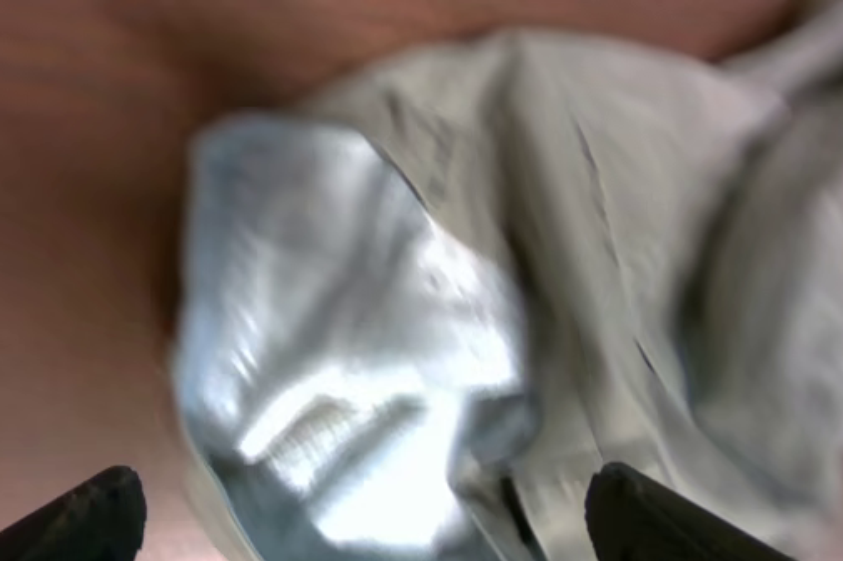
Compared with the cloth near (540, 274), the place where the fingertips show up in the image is lower.
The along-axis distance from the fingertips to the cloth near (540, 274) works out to 7 inches.
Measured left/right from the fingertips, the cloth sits 3 inches to the right.
